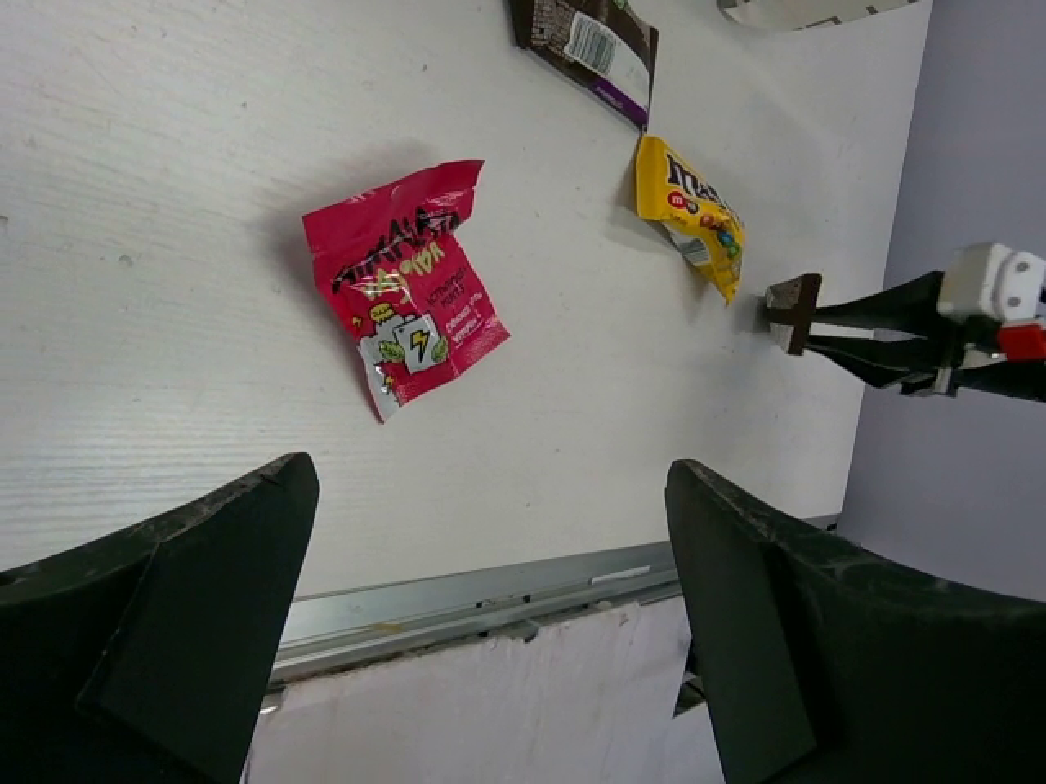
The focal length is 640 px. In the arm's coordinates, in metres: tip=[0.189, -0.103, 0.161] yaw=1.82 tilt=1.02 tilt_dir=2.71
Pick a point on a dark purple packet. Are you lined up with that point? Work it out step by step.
Dark purple packet: pixel (597, 41)
Where the gripper would land if it went straight down: (232, 398)
Error right in the picture ≈ 0.189 m
Error up in the picture ≈ 0.171 m
Picture right, in the arm's axes = (cos(yaw), sin(yaw)) = (cos(1.82), sin(1.82)) = (-0.247, 0.969)
Picture up, in the arm's axes = (-sin(yaw), cos(yaw)) = (-0.969, -0.247)
Move = error right × picture right + error up × picture up = 0.189 × (-0.247, 0.969) + 0.171 × (-0.969, -0.247) = (-0.212, 0.141) m
New position = tip + move = (0.189, -0.103) + (-0.212, 0.141) = (-0.023, 0.038) m
Distance to move = √((-0.212)² + 0.141²) = 0.255 m
Lined up (within 0.02 m)? 0.255 ≥ 0.02, so no
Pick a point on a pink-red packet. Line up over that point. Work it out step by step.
Pink-red packet: pixel (397, 278)
Where the gripper would land if it went straight down: (232, 398)
Error right in the picture ≈ 0.066 m
Error up in the picture ≈ 0.046 m
Picture right, in the arm's axes = (cos(yaw), sin(yaw)) = (cos(1.82), sin(1.82)) = (-0.247, 0.969)
Picture up, in the arm's axes = (-sin(yaw), cos(yaw)) = (-0.969, -0.247)
Move = error right × picture right + error up × picture up = 0.066 × (-0.247, 0.969) + 0.046 × (-0.969, -0.247) = (-0.061, 0.053) m
New position = tip + move = (0.189, -0.103) + (-0.061, 0.053) = (0.128, -0.050) m
Distance to move = √((-0.061)² + 0.053²) = 0.081 m
Lined up already (within 0.02 m)? 0.081 ≥ 0.02, so no
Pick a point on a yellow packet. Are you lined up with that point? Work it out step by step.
Yellow packet: pixel (674, 195)
Where the gripper would land if it went straight down: (232, 398)
Error right in the picture ≈ 0.256 m
Error up in the picture ≈ 0.098 m
Picture right, in the arm's axes = (cos(yaw), sin(yaw)) = (cos(1.82), sin(1.82)) = (-0.247, 0.969)
Picture up, in the arm's axes = (-sin(yaw), cos(yaw)) = (-0.969, -0.247)
Move = error right × picture right + error up × picture up = 0.256 × (-0.247, 0.969) + 0.098 × (-0.969, -0.247) = (-0.158, 0.224) m
New position = tip + move = (0.189, -0.103) + (-0.158, 0.224) = (0.031, 0.121) m
Distance to move = √((-0.158)² + 0.224²) = 0.274 m
Lined up (within 0.02 m)? 0.274 ≥ 0.02, so no
